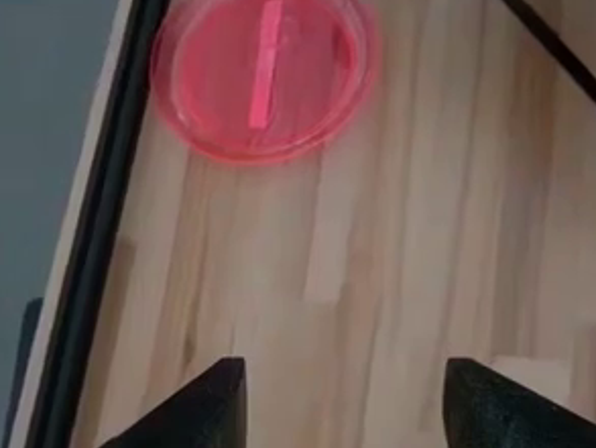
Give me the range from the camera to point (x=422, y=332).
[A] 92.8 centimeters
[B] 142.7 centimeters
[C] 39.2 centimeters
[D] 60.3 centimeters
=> [C]
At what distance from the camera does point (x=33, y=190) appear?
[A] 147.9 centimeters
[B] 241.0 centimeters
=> [A]
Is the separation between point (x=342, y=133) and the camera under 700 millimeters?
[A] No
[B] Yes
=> [B]
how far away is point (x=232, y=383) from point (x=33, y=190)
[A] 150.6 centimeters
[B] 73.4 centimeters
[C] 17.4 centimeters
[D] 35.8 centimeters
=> [A]
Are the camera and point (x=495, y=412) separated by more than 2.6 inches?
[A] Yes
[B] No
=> [A]
